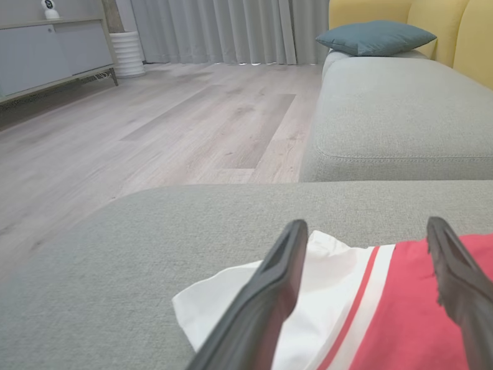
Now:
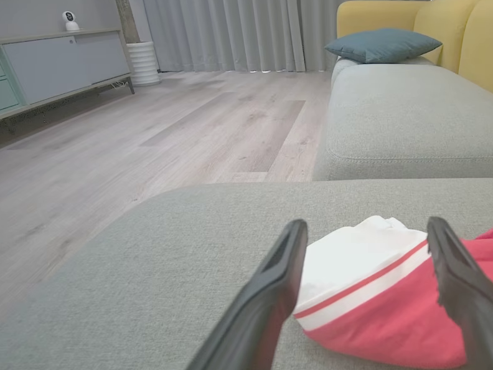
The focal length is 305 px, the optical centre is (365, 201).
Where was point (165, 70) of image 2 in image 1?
[150, 61]
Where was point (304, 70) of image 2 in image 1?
[295, 63]
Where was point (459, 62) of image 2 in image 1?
[454, 56]
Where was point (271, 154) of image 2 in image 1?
[258, 150]
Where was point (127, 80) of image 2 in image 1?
[111, 71]
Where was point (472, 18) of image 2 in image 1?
[468, 11]
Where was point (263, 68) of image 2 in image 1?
[253, 61]
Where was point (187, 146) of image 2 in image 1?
[170, 141]
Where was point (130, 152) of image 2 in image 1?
[110, 146]
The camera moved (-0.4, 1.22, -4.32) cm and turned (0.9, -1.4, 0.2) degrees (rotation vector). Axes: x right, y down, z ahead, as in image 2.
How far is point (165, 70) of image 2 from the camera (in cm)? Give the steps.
Same point in image 1: (150, 61)
Lens distortion: too large to triangulate
Depth: about 338.7 cm
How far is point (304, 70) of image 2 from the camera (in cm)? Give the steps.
Same point in image 1: (295, 63)
Lens distortion: small
Without the rotation = (295, 63) rotated by (-0.9, 1.4, -0.2) degrees = (303, 70)
Disparity in x = 303 - 304 = -1 px, too small to triangulate
Depth: about 343.9 cm
